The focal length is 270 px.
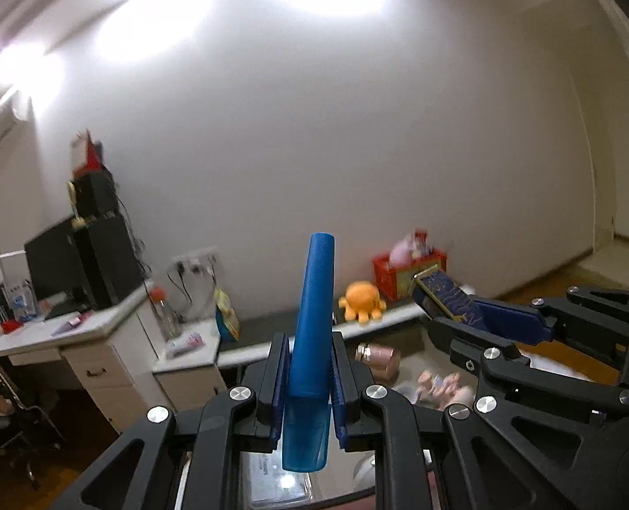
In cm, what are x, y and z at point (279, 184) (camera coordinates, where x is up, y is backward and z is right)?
(32.4, -122.3, -16.1)

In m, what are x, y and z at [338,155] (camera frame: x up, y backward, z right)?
(0.474, -1.240, 0.116)

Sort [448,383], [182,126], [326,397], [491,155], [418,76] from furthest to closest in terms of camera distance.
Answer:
1. [491,155]
2. [418,76]
3. [182,126]
4. [448,383]
5. [326,397]

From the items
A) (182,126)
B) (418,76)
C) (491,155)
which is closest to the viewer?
(182,126)

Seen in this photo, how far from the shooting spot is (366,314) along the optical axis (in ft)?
3.598

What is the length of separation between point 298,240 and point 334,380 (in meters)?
1.213

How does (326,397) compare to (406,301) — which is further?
(406,301)

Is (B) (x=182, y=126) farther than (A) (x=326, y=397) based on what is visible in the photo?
Yes

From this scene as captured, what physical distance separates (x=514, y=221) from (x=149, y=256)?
7.334 ft

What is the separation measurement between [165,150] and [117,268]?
0.587 metres

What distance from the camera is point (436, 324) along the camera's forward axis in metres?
0.120

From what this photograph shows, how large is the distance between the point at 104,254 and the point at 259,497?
108.9 cm

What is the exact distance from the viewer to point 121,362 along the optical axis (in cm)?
73.5

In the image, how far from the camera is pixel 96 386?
0.721 metres

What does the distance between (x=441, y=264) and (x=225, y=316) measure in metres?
1.020

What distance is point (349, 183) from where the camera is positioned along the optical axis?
50.28 inches

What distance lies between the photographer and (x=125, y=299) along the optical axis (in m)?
0.937

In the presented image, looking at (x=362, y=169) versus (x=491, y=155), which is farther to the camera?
(x=491, y=155)

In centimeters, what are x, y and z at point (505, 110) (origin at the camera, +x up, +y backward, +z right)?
(101.3, -133.9, 131.8)

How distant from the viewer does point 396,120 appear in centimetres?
124.9

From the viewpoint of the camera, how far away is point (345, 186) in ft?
4.191

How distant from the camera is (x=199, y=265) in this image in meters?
1.221

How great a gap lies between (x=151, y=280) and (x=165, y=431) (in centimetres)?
136.0
